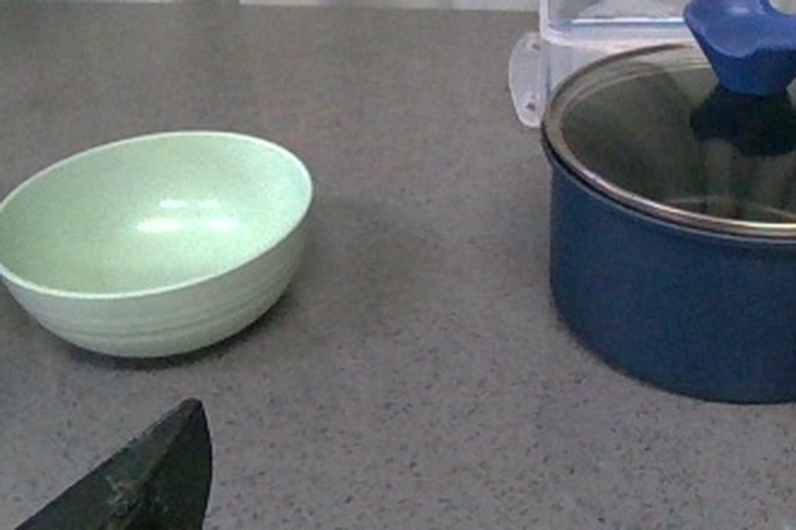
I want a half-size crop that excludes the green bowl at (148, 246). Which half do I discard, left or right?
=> left
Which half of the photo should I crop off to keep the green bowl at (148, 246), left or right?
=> right
